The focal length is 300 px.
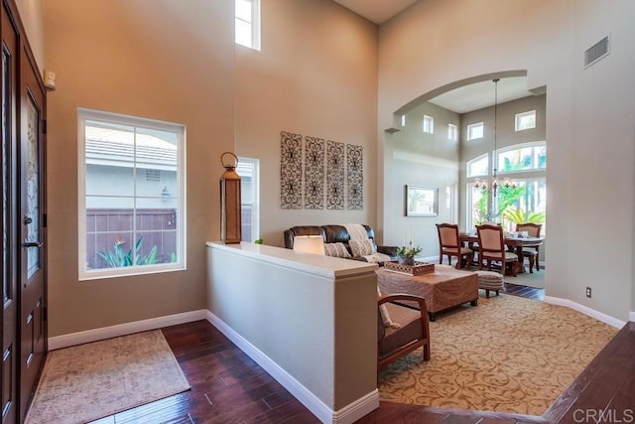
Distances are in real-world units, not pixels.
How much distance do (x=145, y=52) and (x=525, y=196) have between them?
29.5 ft

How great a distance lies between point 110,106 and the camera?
310cm

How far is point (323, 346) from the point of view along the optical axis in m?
1.84

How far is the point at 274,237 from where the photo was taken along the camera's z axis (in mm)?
5199

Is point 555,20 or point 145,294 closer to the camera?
point 145,294

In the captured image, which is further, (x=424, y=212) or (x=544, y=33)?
(x=424, y=212)

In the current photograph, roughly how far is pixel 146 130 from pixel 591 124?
5.41 metres

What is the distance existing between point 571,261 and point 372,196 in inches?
140

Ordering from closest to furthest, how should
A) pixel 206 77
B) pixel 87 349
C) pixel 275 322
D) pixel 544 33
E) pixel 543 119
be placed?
pixel 275 322 → pixel 87 349 → pixel 206 77 → pixel 544 33 → pixel 543 119

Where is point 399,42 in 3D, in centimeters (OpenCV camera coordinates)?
(173, -358, 636)

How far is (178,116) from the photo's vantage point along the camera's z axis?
3.47m

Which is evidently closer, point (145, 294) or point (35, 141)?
point (35, 141)

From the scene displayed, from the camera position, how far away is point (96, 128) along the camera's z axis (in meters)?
3.16

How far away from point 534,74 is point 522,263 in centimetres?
407

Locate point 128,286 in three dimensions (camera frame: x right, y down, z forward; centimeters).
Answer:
(-199, 79, 318)

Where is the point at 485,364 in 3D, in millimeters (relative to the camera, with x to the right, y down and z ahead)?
(1440, 1308, 2582)

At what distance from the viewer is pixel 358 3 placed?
6062mm

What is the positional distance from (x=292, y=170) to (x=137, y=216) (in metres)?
2.68

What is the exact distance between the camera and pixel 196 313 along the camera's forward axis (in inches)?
142

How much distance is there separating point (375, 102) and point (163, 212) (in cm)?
508

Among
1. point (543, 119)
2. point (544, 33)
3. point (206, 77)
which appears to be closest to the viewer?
point (206, 77)

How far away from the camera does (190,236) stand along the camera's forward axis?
11.6 ft

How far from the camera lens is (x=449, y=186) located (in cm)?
913
